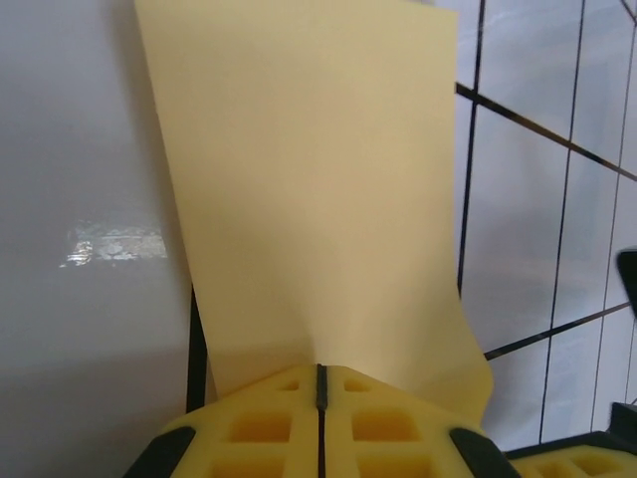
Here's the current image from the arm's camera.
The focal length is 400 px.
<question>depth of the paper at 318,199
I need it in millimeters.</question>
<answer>96 mm.</answer>
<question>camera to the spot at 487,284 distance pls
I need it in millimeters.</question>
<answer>Looks like 158 mm.</answer>
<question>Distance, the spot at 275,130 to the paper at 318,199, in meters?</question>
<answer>Estimated: 0.019 m.</answer>
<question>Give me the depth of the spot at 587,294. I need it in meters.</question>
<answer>0.248 m, roughly.</answer>
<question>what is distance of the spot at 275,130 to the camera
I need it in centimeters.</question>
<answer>It's about 8.7 cm away.</answer>
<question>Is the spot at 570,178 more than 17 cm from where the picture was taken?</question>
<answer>yep</answer>
